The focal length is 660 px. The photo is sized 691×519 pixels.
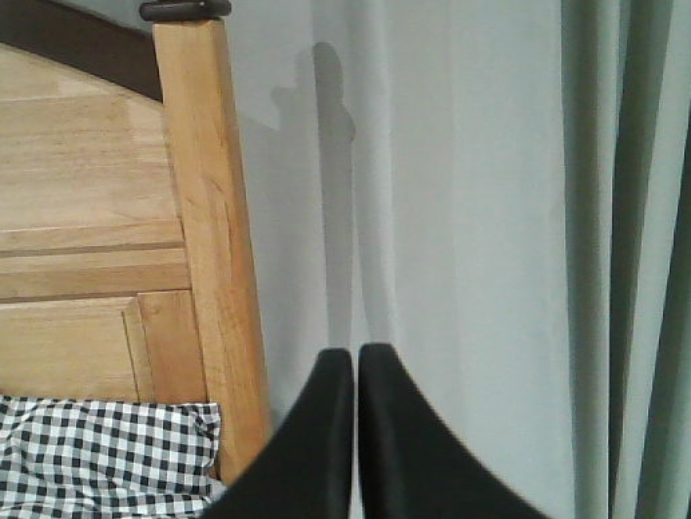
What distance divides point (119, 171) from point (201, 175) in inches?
3.66

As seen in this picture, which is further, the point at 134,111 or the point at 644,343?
the point at 644,343

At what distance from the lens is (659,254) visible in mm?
939

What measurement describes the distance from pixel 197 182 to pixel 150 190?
5.8 cm

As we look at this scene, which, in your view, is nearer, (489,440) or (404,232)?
(404,232)

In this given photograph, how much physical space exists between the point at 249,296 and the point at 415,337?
0.719ft

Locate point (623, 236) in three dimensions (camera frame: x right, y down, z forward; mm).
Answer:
(397, -34, 950)

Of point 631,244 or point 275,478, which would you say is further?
point 631,244

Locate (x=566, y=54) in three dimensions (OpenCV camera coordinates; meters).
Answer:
(0.275, -0.256, 0.820)

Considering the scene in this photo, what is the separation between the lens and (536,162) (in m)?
0.813

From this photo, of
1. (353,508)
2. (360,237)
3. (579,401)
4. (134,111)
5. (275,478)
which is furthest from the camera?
(579,401)

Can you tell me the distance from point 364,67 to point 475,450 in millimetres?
529

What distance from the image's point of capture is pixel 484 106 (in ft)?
2.636

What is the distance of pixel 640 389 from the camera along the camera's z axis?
100.7 cm

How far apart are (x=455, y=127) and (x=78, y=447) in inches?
22.77

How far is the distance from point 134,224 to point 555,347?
0.547 m

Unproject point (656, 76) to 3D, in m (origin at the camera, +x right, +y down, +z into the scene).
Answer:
(0.403, -0.236, 0.852)

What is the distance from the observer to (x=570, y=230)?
92.2cm

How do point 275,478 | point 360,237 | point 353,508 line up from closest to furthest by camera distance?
point 275,478
point 353,508
point 360,237

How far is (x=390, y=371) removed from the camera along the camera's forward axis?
4.30 inches

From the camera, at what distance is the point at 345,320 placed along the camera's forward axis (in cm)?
90.4

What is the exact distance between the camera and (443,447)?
8.6 centimetres

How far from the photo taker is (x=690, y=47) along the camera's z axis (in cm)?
83.9
